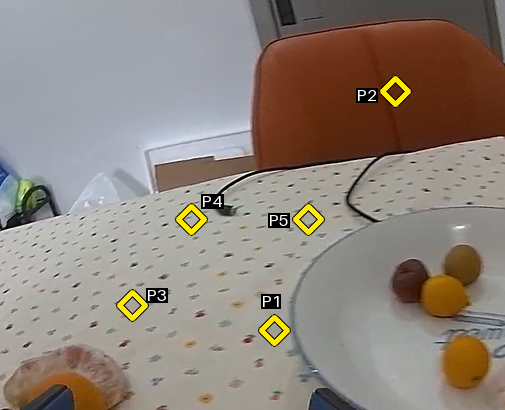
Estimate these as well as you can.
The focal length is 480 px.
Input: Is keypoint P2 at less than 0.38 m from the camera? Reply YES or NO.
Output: NO
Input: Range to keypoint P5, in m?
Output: I'd estimate 0.438 m.
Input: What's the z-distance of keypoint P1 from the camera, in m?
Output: I'd say 0.293 m.
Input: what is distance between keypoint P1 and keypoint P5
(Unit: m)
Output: Roughly 0.162 m in a straight line.
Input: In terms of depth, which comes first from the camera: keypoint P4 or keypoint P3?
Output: That's keypoint P3.
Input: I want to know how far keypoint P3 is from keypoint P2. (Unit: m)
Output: ~0.541 m
